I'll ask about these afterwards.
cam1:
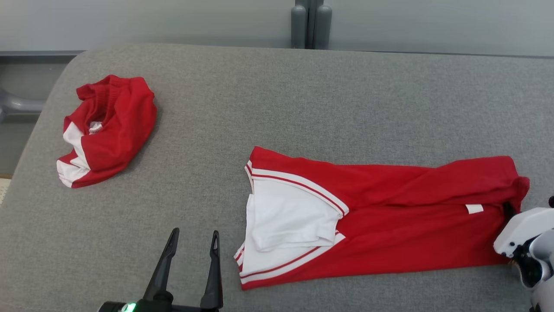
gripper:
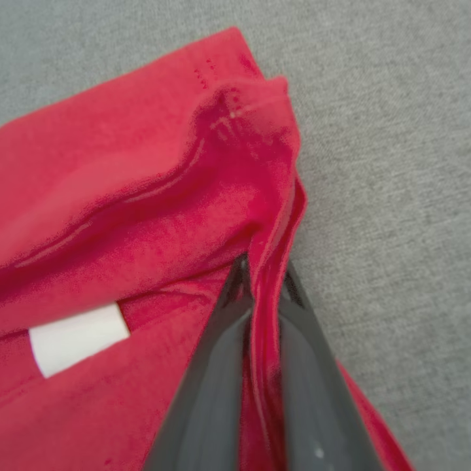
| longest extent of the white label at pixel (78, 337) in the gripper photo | 3 centimeters |
